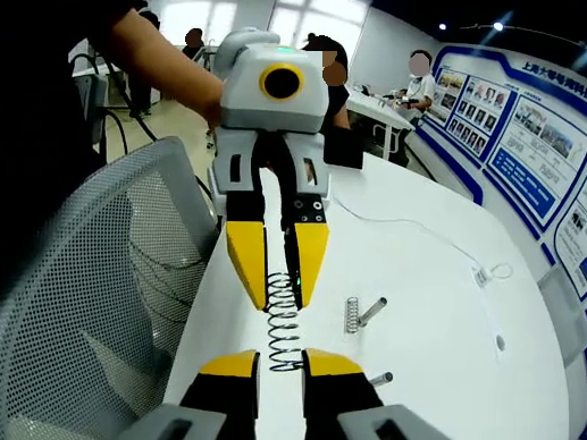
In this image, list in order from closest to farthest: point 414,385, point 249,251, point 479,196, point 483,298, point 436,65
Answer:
point 249,251
point 414,385
point 483,298
point 479,196
point 436,65

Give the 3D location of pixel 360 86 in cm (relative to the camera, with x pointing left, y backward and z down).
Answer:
(-105.0, -321.3, -208.5)

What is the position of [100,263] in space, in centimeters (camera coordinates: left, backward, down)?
(19.4, -18.1, 4.0)

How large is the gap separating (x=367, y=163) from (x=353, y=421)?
771 millimetres

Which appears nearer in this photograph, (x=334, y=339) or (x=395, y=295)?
(x=334, y=339)

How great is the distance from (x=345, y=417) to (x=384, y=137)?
2540mm

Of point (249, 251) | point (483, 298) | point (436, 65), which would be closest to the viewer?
point (249, 251)

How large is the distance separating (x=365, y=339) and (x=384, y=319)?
2.03 inches

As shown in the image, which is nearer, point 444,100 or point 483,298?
point 483,298

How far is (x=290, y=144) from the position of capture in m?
0.169

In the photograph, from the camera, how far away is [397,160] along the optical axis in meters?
2.505

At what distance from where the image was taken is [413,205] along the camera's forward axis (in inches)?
24.37

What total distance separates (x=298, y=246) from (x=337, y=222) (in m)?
0.321

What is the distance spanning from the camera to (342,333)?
0.918 feet

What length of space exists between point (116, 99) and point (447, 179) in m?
5.055

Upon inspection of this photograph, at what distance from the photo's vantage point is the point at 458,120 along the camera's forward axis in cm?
270.0

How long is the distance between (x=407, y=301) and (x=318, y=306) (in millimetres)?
164

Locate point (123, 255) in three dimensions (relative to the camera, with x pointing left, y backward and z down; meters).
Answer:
(0.185, -0.212, 0.036)

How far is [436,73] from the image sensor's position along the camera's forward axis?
10.677 ft

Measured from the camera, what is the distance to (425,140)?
3623mm

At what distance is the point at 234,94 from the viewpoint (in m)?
0.139

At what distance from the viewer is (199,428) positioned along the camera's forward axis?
0.041m

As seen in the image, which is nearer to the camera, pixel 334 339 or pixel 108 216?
pixel 108 216
